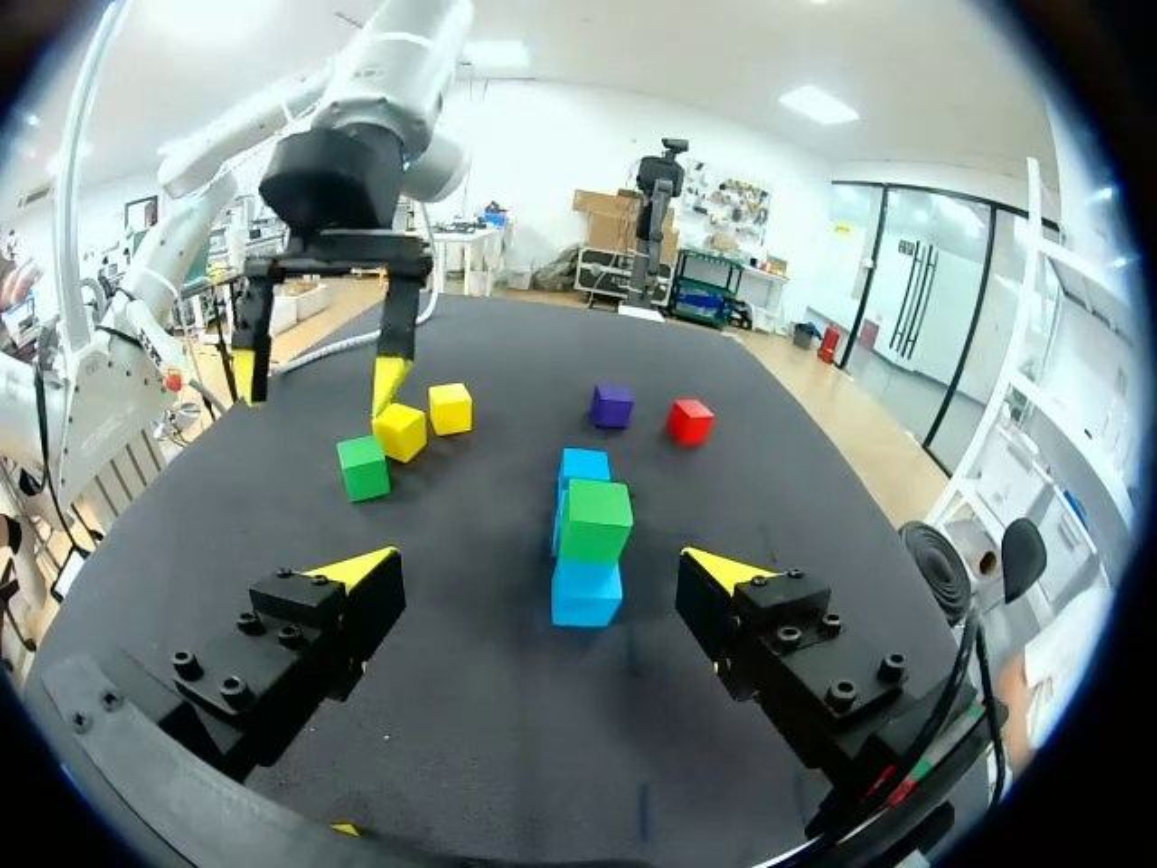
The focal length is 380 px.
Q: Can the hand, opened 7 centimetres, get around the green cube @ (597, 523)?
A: yes
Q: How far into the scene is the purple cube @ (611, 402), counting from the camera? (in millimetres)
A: 337 millimetres
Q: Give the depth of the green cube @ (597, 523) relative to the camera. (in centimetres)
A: 16.7 centimetres
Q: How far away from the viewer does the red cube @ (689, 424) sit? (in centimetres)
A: 33.2 centimetres
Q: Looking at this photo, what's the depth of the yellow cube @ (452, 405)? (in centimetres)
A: 29.8 centimetres
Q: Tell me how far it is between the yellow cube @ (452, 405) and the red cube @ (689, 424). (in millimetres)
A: 207 millimetres
